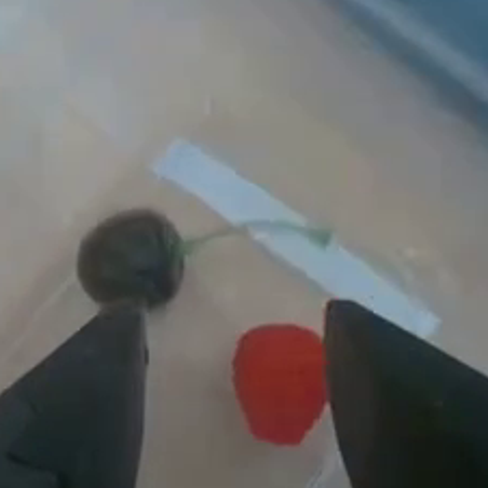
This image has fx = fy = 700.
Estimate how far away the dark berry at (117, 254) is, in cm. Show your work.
Actual size ≈ 2.7 cm
Opposite edges: (80, 241), (182, 277)
Size in the image = sqrt((182 - 80)^2 + (277 - 241)^2) = 108 px
Distance from the camera = focal length * actual size / size in the image = 700 * 2.7 / 108 = 17.5 cm
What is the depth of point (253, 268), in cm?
17.9
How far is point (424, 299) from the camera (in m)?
0.179
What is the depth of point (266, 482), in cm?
16.6
